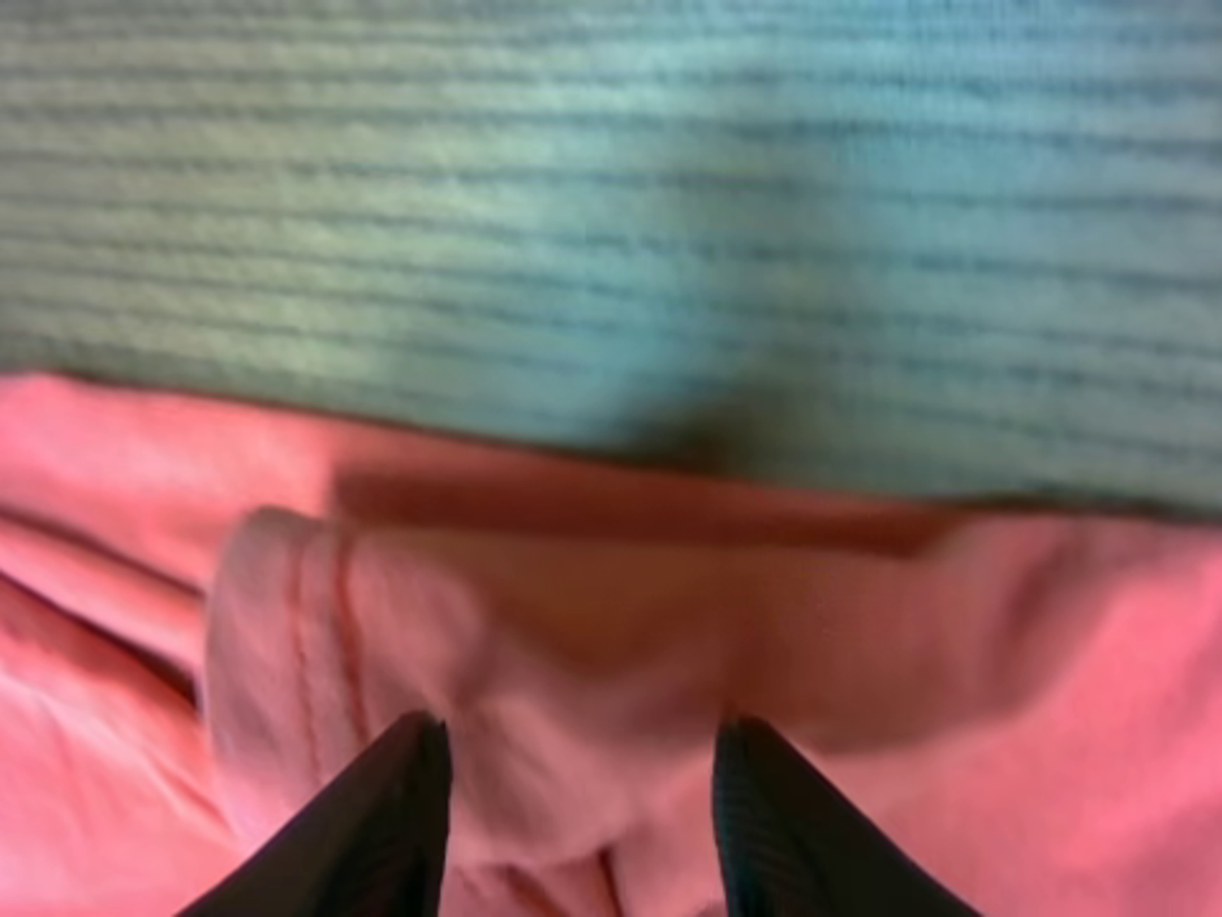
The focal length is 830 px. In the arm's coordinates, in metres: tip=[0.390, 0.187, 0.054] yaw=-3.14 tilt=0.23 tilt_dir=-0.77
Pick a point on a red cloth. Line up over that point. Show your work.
Red cloth: at (1085, 691)
Spot straight below the gripper: (631, 567)
Error right in the image ≈ 0.077 m
Error up in the image ≈ -0.015 m
Image right, in the arm's axes = (cos(yaw), sin(yaw)) = (cos(-3.14), sin(-3.14)) = (-1.000, -0.002)
Image up, in the arm's axes = (-sin(yaw), cos(yaw)) = (0.002, -1.000)
Move = error right × image right + error up × image up = 0.077 × (-1.000, -0.002) + (-0.015) × (0.002, -1.000) = (-0.077, 0.015) m
Goal = tip + move = (0.390, 0.187) + (-0.077, 0.015) = (0.313, 0.202) m
Distance to move = √((-0.077)² + 0.015²) = 0.078 m
Lined up already (within 0.02 m)? 0.078 ≥ 0.02, so no
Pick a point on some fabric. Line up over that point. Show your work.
Fabric: at (950, 245)
Spot straight below the gripper: (631, 567)
Error right in the image ≈ 0.049 m
Error up in the image ≈ 0.057 m
Image right, in the arm's axes = (cos(yaw), sin(yaw)) = (cos(-3.14), sin(-3.14)) = (-1.000, -0.002)
Image up, in the arm's axes = (-sin(yaw), cos(yaw)) = (0.002, -1.000)
Move = error right × image right + error up × image up = 0.049 × (-1.000, -0.002) + 0.057 × (0.002, -1.000) = (-0.049, -0.057) m
Goal = tip + move = (0.390, 0.187) + (-0.049, -0.057) = (0.341, 0.130) m
Distance to move = √((-0.049)² + (-0.057)²) = 0.075 m
Lined up already (within 0.02 m)? 0.075 ≥ 0.02, so no
